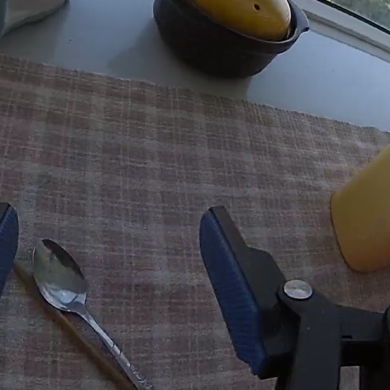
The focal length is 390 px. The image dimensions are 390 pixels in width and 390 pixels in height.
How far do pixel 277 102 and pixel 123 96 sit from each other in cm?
19.3

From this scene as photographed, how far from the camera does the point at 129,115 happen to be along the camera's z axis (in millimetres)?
335

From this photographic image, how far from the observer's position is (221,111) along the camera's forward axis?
389 mm

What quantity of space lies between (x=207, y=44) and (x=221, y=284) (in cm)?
30.9

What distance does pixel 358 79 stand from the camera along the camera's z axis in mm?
572

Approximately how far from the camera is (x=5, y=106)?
0.924ft

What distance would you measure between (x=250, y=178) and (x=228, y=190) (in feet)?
0.103

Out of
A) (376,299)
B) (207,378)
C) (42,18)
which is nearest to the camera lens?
(207,378)

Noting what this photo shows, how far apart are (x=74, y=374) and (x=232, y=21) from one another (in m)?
0.321

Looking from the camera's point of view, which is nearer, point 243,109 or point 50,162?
point 50,162

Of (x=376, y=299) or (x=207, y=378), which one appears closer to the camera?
(x=207, y=378)

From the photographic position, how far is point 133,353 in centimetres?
25.0

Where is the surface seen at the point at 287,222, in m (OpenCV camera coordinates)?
(0.088, 0.028, 0.363)

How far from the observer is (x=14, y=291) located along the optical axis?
0.231m

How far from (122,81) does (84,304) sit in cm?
20.8

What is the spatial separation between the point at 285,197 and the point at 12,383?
283 mm

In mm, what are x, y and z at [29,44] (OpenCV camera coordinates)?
(-153, -139, 322)

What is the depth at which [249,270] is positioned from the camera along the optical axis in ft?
0.306

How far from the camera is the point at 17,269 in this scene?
23.8 centimetres

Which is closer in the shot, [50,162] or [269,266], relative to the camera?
[269,266]

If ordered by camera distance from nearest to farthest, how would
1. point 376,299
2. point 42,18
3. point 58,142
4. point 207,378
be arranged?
point 207,378 < point 58,142 < point 42,18 < point 376,299

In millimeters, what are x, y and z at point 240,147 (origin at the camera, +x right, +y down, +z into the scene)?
(44, -44, 378)

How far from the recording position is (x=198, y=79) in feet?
1.310
